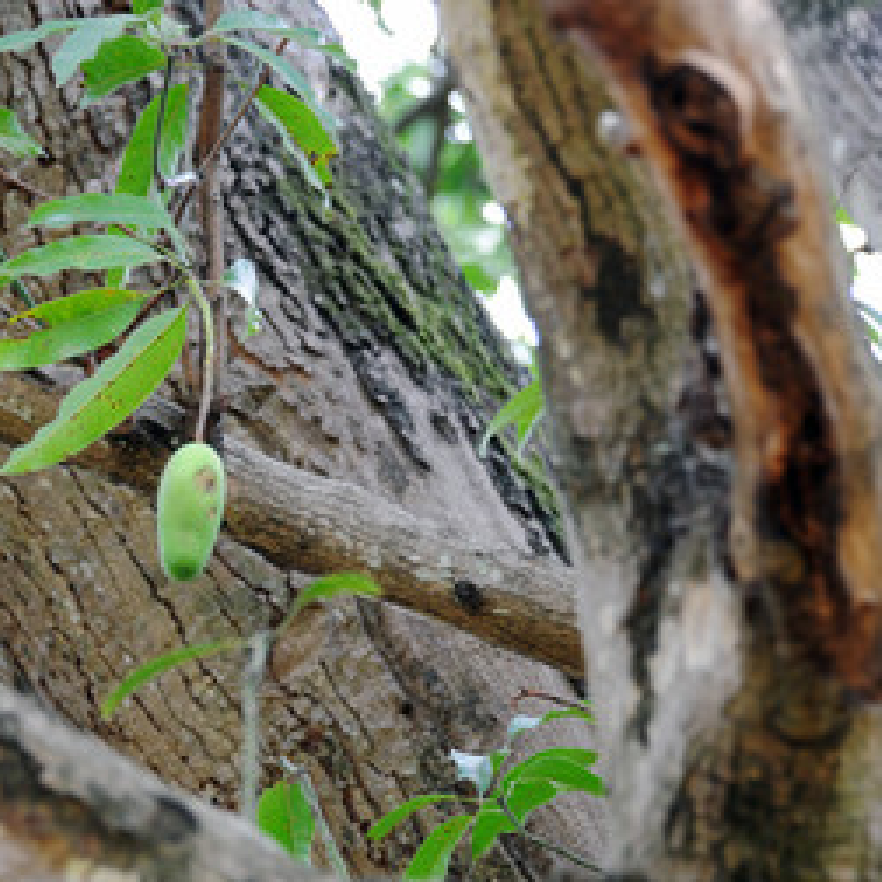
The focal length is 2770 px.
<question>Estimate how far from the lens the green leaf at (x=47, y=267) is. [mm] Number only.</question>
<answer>1747</answer>
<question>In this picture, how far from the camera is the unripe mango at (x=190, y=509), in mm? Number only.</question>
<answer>1617</answer>
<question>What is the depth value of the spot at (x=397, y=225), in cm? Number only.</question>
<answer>243.1</answer>
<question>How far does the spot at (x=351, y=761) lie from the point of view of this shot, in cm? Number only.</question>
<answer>214.7</answer>
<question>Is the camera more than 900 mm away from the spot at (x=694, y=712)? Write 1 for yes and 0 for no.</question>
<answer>1</answer>
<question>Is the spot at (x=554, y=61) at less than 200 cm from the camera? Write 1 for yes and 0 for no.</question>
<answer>1</answer>
